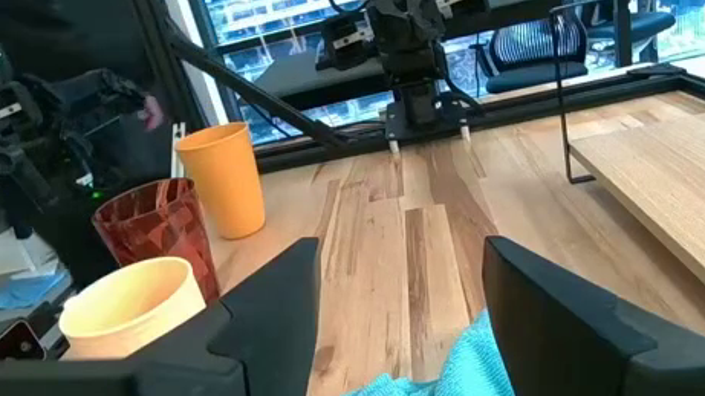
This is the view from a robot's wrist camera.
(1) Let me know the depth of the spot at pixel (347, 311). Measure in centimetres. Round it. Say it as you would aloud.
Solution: Forty-two centimetres
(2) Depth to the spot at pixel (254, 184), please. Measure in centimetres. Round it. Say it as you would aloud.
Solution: Sixty centimetres
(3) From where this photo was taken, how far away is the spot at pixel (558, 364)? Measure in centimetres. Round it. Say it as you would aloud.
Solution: Seven centimetres
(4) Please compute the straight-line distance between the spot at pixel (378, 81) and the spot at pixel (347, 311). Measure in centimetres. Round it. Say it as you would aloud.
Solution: Eighty centimetres
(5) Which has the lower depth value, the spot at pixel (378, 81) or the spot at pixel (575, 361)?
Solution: The spot at pixel (575, 361)
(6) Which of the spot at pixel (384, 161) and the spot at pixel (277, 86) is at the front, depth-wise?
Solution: The spot at pixel (384, 161)
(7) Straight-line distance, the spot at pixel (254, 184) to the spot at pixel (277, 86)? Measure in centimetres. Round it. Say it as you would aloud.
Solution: Sixty-seven centimetres
